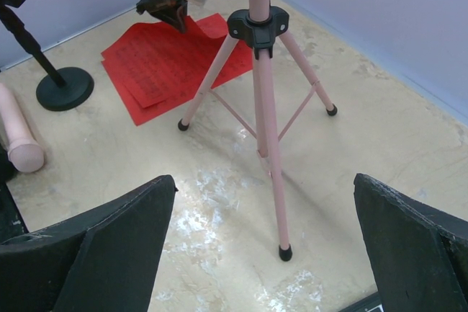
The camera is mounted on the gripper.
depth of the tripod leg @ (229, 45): 34.7 cm
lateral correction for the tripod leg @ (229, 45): left
